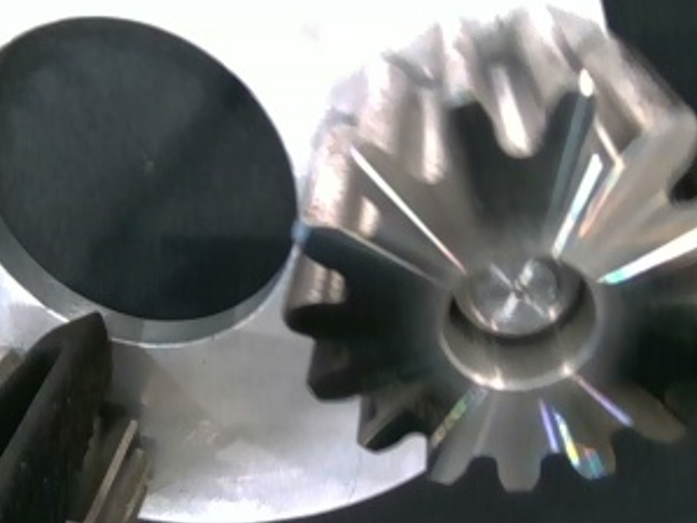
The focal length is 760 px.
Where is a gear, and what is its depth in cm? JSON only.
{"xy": [507, 248], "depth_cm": 8.2}
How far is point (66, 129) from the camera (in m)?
0.111
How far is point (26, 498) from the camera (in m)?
0.091
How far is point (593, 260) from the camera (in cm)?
8.1
